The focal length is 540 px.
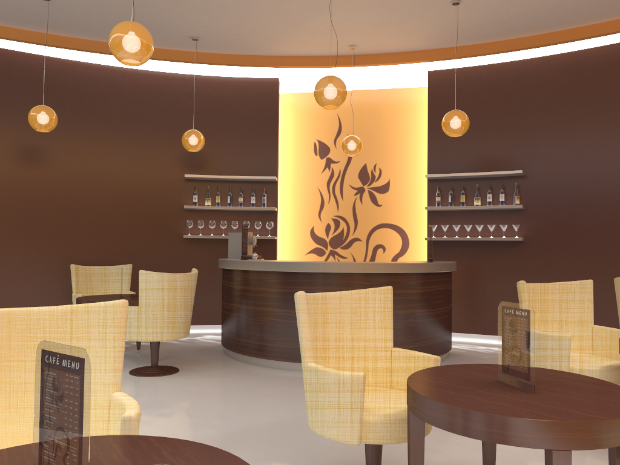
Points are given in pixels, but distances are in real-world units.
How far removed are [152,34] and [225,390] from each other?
4.78 m

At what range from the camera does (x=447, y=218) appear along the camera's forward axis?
24.6 feet

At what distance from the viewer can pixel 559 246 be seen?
271 inches

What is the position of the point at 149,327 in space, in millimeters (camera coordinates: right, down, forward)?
(-1488, 886, 4989)

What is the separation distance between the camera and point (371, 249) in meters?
8.50

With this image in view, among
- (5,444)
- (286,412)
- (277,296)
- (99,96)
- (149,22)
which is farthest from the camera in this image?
(99,96)

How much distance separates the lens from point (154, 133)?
7.79 meters

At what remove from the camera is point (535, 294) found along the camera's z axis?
4111 millimetres

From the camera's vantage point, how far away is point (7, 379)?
78.4 inches

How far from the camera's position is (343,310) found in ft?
9.90

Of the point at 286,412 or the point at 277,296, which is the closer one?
the point at 286,412

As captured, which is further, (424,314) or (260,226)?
(260,226)

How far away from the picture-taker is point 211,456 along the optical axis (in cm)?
139

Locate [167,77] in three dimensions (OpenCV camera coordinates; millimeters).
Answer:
(-2090, -2268, 7870)

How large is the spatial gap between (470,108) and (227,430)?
564 cm

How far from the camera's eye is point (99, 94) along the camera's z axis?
7.54 metres

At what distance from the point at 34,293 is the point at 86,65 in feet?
10.5

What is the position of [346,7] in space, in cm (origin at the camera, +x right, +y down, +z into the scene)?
(42, -258, 615)

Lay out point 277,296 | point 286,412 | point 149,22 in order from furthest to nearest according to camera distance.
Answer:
1. point 149,22
2. point 277,296
3. point 286,412

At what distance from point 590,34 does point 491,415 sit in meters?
6.28

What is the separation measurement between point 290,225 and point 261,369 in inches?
142

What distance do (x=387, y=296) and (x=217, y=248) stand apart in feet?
17.1

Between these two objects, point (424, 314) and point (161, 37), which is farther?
point (161, 37)
